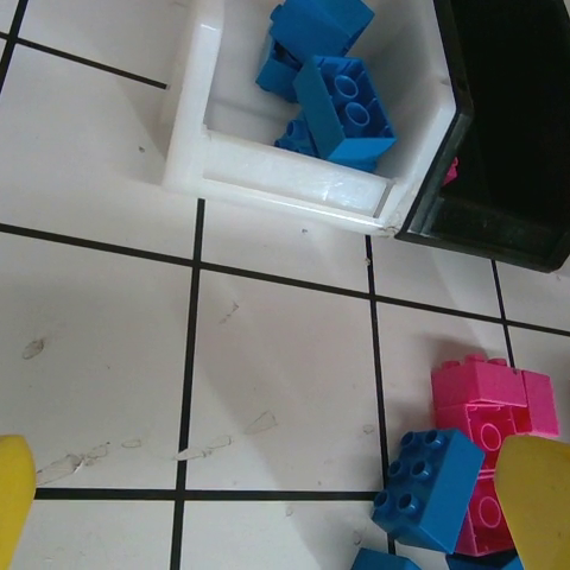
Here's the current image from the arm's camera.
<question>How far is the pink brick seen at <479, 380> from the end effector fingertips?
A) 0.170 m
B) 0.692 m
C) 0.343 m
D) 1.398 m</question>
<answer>A</answer>
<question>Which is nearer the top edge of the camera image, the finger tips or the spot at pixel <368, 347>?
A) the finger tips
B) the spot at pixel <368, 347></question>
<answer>B</answer>
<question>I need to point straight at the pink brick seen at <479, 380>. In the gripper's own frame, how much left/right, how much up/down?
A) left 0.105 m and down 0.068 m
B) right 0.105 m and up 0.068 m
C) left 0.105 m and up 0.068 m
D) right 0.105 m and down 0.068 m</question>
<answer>D</answer>
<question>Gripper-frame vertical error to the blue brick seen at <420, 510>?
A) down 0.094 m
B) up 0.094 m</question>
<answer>A</answer>
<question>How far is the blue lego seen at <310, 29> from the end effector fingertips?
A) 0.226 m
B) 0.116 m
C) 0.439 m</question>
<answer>A</answer>
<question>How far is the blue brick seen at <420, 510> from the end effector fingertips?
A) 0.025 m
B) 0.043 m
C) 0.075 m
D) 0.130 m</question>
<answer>D</answer>
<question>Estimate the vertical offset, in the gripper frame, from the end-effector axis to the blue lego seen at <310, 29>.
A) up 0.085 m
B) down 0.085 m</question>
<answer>A</answer>
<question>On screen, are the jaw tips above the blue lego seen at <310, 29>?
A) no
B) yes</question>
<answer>A</answer>
